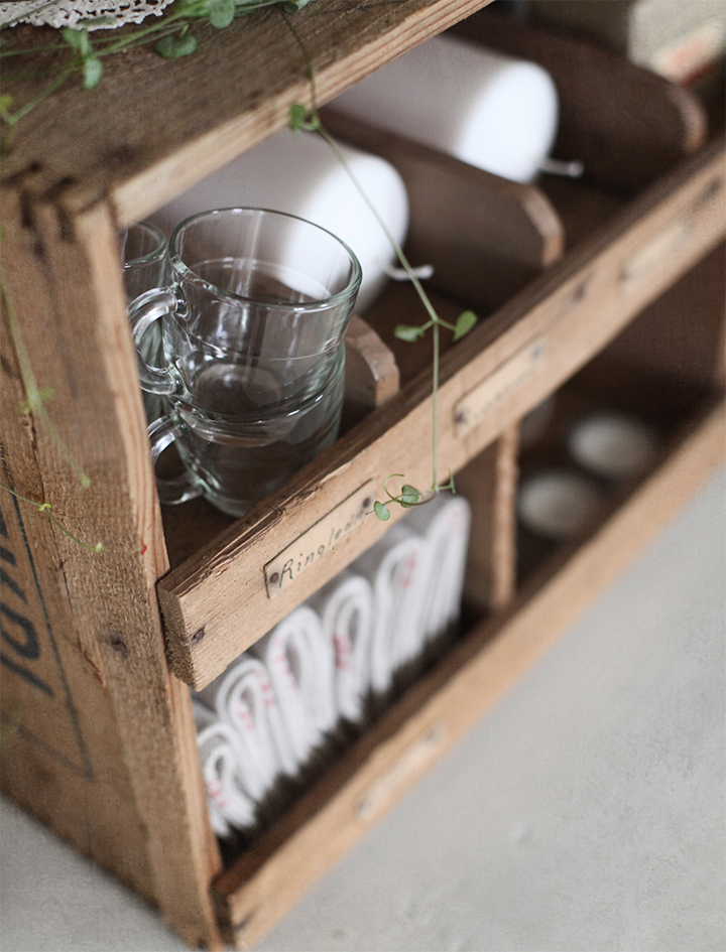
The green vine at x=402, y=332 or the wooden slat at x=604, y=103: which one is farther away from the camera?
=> The wooden slat.
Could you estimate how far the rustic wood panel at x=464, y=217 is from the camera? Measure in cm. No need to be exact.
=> 87 cm.
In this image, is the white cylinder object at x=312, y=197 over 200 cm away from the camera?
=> No.
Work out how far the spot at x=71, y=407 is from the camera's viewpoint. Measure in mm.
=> 674 mm.
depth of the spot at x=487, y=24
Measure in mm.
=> 988 mm.
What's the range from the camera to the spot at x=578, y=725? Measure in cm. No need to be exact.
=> 104 cm.
